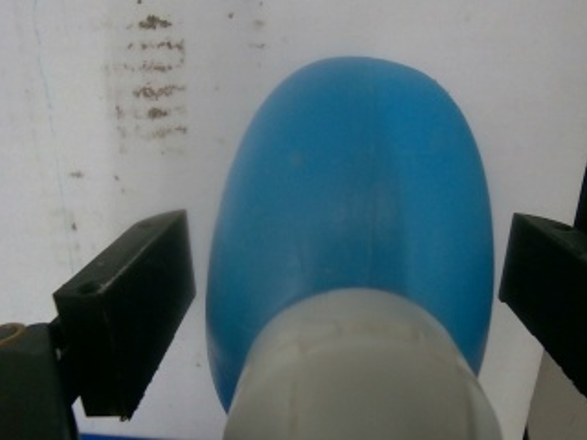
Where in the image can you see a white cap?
[360, 367]

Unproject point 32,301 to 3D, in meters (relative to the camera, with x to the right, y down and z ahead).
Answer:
(-0.165, 0.052, 0.256)

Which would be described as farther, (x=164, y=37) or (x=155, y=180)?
(x=155, y=180)

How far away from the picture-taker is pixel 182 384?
0.27 metres

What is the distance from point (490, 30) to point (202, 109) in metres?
0.16

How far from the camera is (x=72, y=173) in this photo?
232mm

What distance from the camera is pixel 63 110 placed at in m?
0.22

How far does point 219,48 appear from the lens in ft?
0.69

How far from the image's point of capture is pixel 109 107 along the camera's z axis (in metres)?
0.22

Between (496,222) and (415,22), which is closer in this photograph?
(415,22)

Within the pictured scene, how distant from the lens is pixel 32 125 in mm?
226

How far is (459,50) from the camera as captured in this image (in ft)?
0.66

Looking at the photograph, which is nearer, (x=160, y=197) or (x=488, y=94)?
(x=488, y=94)

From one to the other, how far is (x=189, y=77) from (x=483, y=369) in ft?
0.82

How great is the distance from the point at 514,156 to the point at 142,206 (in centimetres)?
21.3

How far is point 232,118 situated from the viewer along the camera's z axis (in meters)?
0.22

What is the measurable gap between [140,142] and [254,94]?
0.227ft

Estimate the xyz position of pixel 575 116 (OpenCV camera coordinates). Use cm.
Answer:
(15.2, -5.6, 20.7)
